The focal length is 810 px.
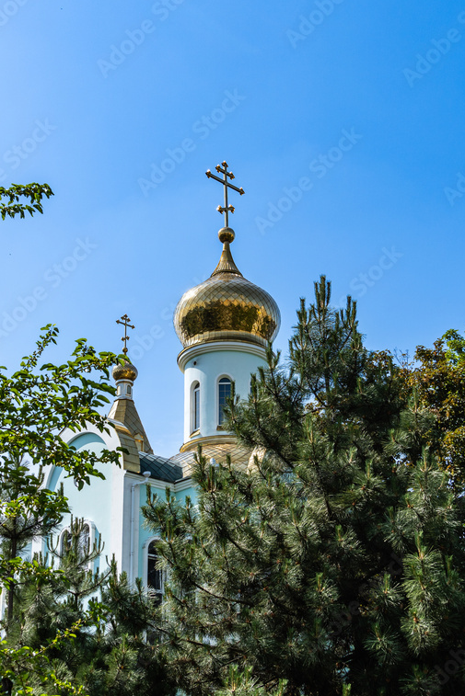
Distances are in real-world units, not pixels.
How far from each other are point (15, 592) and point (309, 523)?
376 cm

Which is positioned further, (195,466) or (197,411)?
(197,411)

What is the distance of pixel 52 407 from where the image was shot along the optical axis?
190 inches

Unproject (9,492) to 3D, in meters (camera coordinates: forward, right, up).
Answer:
(5.32, -1.46, -0.95)

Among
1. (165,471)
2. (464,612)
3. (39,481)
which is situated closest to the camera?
(39,481)

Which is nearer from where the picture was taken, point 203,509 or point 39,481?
point 39,481

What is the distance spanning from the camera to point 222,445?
19.0m

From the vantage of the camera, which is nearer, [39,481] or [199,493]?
[39,481]

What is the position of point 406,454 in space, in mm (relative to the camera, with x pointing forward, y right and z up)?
(8437, 1814, -1114)

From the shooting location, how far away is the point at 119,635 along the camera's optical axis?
8.44 m

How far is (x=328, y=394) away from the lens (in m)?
8.83

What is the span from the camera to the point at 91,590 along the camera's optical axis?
9.45 metres

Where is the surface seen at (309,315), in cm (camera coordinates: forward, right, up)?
(932, 89, 37)

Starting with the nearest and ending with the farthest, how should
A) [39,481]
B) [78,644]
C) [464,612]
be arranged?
[39,481] < [464,612] < [78,644]

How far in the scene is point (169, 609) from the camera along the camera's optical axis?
8.26m

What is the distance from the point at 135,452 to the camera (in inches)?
700

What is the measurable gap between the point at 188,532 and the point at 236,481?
748 millimetres

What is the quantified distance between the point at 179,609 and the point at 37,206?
4708 mm

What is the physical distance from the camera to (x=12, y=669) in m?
4.75

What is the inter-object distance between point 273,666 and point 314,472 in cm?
184

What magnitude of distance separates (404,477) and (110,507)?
10396mm

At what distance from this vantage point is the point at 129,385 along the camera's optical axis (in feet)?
98.6

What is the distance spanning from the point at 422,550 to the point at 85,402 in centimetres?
350
